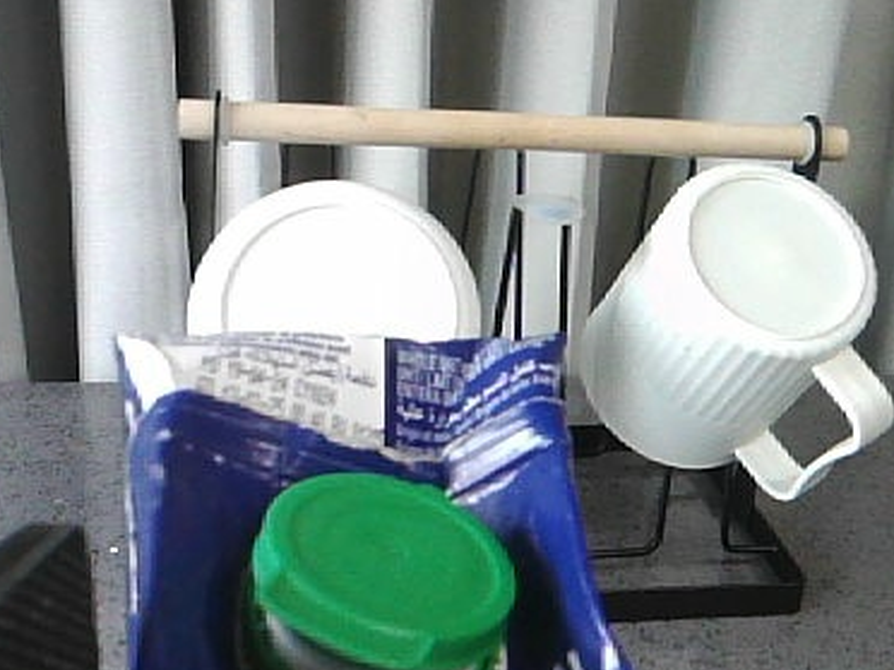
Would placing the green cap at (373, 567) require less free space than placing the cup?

yes

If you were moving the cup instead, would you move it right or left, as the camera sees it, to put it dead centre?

left

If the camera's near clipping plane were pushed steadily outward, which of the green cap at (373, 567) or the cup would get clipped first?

the green cap

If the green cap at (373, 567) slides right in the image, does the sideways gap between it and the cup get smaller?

yes

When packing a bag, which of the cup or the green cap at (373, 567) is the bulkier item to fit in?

the cup

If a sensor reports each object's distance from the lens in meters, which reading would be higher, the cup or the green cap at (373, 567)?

the cup

